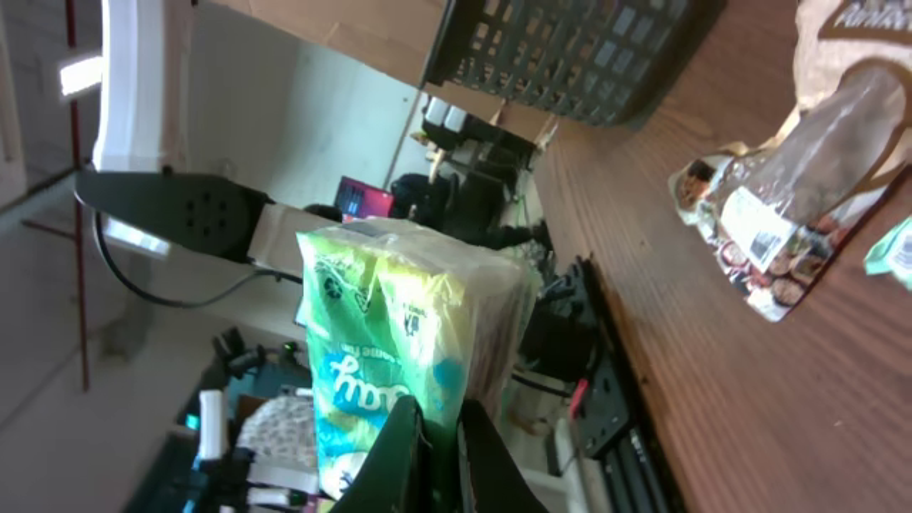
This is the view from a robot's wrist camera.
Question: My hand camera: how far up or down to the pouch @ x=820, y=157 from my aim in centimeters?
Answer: I'd say 1.2 cm up.

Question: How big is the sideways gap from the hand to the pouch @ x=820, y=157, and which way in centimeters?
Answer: 21.4 cm to the right to line up with the pouch @ x=820, y=157.

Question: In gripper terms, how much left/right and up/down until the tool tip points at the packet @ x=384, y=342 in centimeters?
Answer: Go 1.4 cm to the left and 1.3 cm up.

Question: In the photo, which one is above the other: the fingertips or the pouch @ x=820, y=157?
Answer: In the photo, the pouch @ x=820, y=157 is above the fingertips.

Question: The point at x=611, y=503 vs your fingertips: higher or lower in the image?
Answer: The point at x=611, y=503 is lower in the image.

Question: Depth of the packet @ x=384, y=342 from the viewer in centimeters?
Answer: Looks like 9.8 cm.

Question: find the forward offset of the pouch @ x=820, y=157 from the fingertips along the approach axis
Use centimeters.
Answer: Around 19.7 cm forward.

